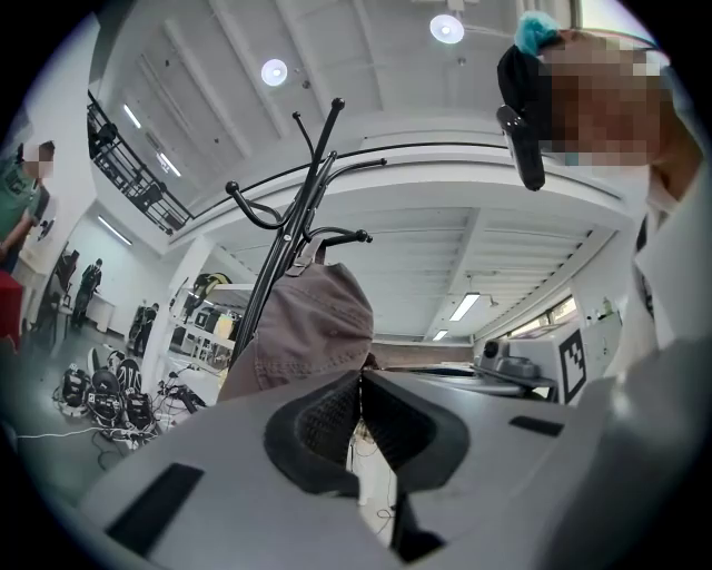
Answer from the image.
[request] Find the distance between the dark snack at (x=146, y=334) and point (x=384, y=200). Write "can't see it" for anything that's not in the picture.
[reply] can't see it
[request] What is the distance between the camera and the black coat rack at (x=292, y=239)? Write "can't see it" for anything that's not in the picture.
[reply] 0.27 m
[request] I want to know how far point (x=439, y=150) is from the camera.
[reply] 1.08 m
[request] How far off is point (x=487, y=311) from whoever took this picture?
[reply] 3.54 m
